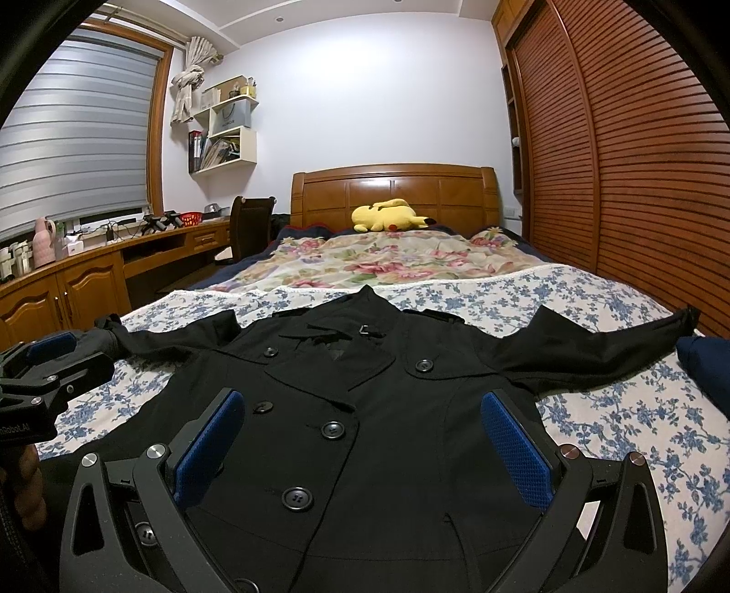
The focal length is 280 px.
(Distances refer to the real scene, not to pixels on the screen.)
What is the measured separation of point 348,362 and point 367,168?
1.810 meters

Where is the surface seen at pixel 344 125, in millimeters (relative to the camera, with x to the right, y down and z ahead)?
(-145, -1242, 1764)

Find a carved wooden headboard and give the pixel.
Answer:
[395, 194]

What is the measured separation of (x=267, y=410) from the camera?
24.7 cm

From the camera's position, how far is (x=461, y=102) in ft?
5.171

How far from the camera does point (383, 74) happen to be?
62.13 inches

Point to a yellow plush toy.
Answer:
[388,217]

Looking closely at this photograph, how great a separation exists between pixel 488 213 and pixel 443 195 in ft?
1.096

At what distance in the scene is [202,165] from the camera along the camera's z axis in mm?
1862

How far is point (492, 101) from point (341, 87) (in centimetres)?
110.7

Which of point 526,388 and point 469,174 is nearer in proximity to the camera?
point 526,388

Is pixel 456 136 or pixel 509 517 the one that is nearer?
pixel 509 517

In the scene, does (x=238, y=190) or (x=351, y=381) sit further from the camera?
(x=238, y=190)

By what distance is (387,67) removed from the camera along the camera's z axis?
1.557 m

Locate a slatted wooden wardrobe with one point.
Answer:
(639, 160)

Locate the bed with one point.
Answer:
(616, 402)

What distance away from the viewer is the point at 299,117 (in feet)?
5.811

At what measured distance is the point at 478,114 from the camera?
1585 millimetres

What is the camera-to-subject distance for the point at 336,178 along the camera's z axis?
1.875 meters

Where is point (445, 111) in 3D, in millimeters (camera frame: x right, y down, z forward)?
(570, -1321, 1623)

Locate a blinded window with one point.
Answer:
(73, 128)

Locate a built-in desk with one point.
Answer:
[91,269]

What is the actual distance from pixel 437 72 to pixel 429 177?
84.9cm
